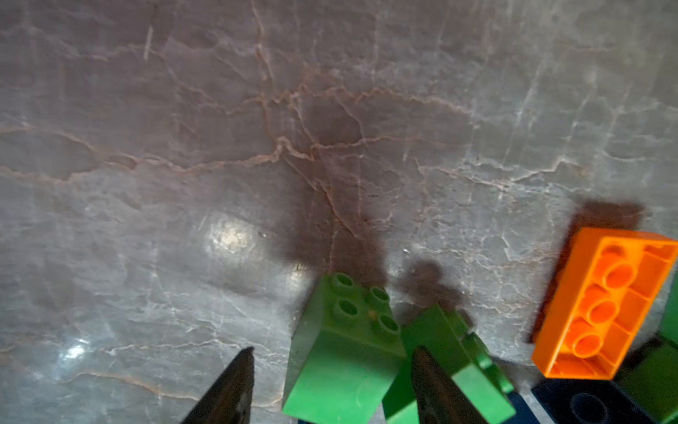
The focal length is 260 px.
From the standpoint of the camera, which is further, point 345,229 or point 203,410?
point 345,229

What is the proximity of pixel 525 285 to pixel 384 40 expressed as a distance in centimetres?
11.4

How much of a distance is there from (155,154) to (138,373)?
0.103 metres

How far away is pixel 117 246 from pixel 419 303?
0.130 metres

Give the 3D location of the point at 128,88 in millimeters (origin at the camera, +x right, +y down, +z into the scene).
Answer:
(-71, -39, 87)

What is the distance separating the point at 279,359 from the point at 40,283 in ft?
0.350

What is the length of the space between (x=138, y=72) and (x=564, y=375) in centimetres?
20.3

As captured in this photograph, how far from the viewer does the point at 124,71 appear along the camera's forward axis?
0.086 metres

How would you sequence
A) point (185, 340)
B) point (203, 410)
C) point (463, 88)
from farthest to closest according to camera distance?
point (185, 340)
point (463, 88)
point (203, 410)

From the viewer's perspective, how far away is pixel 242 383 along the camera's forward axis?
0.083 m

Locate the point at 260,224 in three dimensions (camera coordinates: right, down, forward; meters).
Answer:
(-0.031, 0.005, 0.105)

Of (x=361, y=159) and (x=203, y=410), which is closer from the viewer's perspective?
(x=203, y=410)

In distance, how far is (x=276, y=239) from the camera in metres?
0.107

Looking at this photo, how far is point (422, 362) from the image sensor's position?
0.088 m

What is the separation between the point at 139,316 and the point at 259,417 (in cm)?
7.9

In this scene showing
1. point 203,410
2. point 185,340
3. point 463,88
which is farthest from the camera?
point 185,340

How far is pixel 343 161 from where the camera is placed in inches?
3.89

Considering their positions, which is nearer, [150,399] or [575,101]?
[575,101]

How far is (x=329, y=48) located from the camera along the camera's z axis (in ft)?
0.285

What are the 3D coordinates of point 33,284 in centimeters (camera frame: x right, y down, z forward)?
(-13.0, 2.9, 10.8)

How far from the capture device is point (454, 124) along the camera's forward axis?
9.7 cm

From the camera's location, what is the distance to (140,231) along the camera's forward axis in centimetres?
10.3

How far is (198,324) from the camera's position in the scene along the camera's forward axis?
118 millimetres
